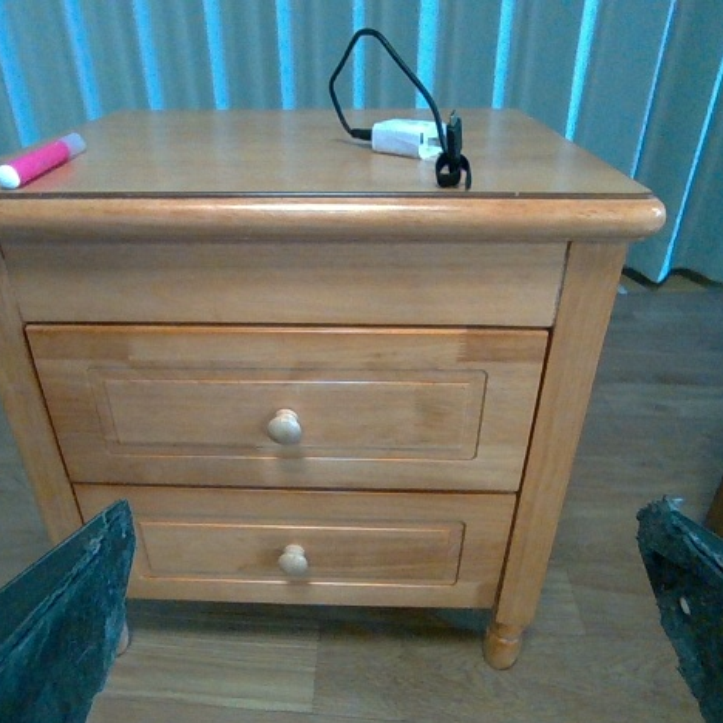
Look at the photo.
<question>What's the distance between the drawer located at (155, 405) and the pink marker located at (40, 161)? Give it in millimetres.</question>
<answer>About 192 mm.</answer>
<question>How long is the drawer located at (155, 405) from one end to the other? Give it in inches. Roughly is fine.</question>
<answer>About 15 in.</answer>
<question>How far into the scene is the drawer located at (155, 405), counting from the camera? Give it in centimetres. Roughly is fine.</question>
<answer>About 47 cm.</answer>
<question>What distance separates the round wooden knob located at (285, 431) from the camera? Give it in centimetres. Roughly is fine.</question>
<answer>About 45 cm.</answer>
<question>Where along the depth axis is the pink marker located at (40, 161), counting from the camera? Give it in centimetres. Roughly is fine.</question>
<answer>About 43 cm.</answer>
